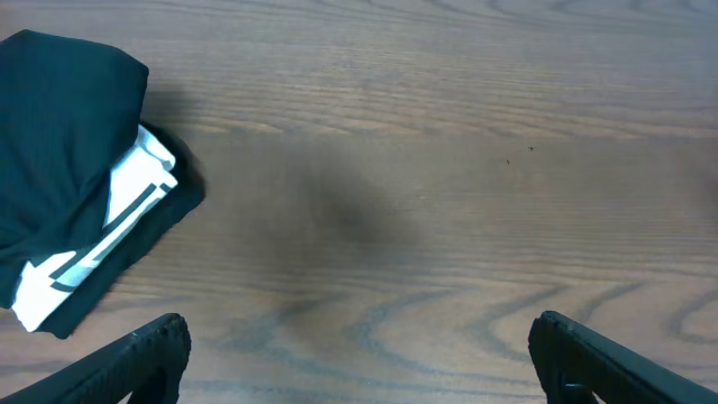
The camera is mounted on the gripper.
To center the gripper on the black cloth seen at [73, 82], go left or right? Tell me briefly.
From what I can see, left.

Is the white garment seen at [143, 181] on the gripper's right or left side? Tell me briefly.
I'd say left.

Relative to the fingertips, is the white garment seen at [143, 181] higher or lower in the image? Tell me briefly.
In the image, the white garment seen at [143, 181] appears higher than the fingertips.

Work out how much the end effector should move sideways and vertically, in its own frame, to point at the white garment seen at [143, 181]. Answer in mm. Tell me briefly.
Move the gripper 169 millimetres left and 36 millimetres down.

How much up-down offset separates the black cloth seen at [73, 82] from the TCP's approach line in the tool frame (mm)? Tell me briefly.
Move 35 millimetres up.

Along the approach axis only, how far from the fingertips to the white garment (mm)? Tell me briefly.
About 186 millimetres, forward only.

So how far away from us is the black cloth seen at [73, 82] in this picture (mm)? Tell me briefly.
About 261 millimetres.

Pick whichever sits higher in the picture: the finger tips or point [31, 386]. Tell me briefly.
In the picture, the finger tips appear higher than point [31, 386].

